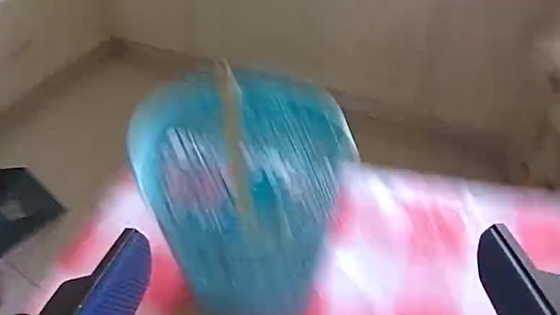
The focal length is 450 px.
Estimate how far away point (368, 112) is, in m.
1.228
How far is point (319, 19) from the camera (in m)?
1.137
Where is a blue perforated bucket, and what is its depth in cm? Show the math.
Position in the image: (249, 268)
Edge pixels: (166, 237), (353, 142)
Size in pixels = sqrt((353 - 166)^2 + (237 - 142)^2) = 210 px
Actual size: about 12.7 cm
Depth = focal length * actual size / size in pixels = 450 * 12.7 / 210 = 27.2 cm
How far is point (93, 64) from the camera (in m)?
1.460
